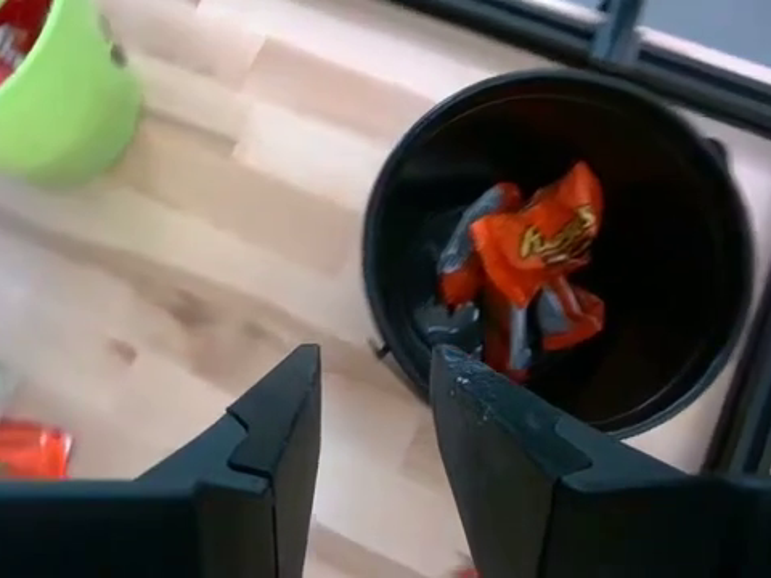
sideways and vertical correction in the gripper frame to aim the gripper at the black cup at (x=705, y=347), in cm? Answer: Right 12.7 centimetres, down 3.4 centimetres.
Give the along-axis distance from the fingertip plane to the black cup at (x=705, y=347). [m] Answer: 0.077 metres.
